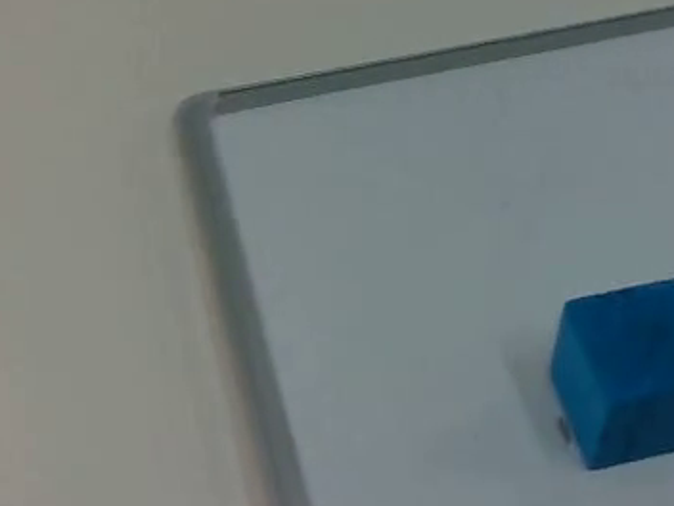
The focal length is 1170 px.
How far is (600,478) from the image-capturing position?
45.1 cm

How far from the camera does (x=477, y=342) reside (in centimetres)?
49.7

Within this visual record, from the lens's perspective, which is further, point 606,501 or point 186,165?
point 186,165

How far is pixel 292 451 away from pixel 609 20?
1.041 feet

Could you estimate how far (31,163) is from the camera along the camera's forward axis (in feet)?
1.89

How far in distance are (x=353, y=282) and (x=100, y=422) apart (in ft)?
0.41

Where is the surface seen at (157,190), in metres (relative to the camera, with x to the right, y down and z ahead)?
(-0.084, -0.029, 0.563)

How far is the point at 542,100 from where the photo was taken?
1.963 feet

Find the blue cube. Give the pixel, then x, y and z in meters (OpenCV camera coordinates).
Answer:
(642, 372), at (0.111, 0.043, 0.420)

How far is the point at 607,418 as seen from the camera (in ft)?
1.38

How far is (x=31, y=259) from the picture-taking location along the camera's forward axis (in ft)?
1.75

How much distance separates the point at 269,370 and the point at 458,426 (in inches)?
3.26

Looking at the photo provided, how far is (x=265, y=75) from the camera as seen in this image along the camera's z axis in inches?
24.35

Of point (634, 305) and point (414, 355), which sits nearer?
point (634, 305)

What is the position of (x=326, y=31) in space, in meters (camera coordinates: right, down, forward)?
(-0.005, -0.119, 0.642)

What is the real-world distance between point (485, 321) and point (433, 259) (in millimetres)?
41

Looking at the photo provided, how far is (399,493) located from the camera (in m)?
0.45
